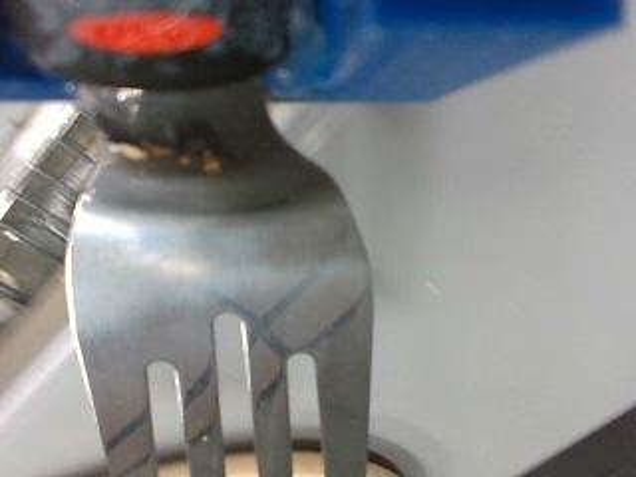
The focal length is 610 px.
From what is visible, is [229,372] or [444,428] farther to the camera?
[444,428]

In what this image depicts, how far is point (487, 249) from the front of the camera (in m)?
0.180

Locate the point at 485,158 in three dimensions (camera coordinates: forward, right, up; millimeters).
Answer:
(160, 42, 20)

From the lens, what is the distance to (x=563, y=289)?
0.194 m

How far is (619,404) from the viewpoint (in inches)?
9.31

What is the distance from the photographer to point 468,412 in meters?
0.226

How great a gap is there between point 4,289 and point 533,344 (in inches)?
10.32

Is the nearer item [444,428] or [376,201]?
[376,201]

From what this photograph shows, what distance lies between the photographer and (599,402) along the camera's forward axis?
0.233 m

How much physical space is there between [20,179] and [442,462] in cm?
25.1

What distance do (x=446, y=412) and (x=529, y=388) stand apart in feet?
0.103

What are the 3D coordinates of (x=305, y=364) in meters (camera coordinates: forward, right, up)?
(0.199, -0.007, -0.042)

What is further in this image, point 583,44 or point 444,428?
point 444,428

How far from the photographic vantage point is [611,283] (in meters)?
0.195

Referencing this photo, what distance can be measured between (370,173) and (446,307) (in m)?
0.057

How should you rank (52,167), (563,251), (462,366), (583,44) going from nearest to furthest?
(583,44) < (563,251) < (462,366) < (52,167)

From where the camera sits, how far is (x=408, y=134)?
153 millimetres

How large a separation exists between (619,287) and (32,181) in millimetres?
282

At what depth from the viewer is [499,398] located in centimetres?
22.4

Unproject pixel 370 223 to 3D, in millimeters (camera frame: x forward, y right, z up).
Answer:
(169, 12, 3)

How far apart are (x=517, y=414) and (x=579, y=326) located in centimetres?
4.7

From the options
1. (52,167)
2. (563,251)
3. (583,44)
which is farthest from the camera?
(52,167)

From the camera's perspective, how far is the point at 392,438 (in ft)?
0.753
